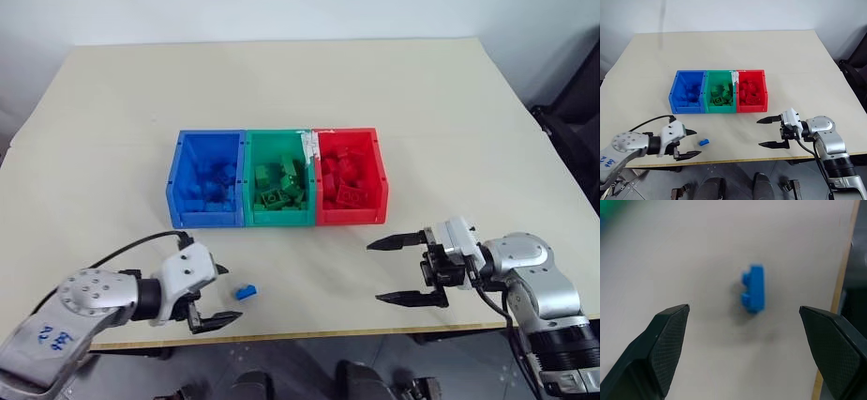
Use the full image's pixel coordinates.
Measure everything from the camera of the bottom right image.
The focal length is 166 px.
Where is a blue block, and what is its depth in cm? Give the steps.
Pixel: (753, 288)
Edges: (752, 264), (752, 313)
Span in pixels = 313 - 264 = 49 px
Real span ~ 3.7 cm
Distance from the camera = focal length * real span / span in pixels = 166 * 3.7 / 49 = 12.5 cm
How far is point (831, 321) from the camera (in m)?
0.07
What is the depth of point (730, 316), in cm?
12.5
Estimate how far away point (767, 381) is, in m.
0.11
